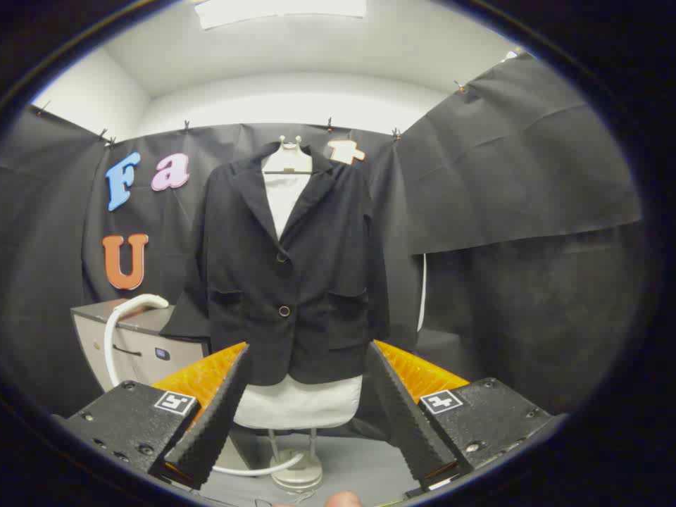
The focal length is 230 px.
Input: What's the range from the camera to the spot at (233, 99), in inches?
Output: 37.5
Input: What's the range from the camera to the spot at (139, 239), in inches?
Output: 29.7
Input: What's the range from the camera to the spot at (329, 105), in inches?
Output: 42.4
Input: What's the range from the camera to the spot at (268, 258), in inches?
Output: 18.6
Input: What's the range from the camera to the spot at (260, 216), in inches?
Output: 18.4
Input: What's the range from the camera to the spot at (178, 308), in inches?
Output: 17.6
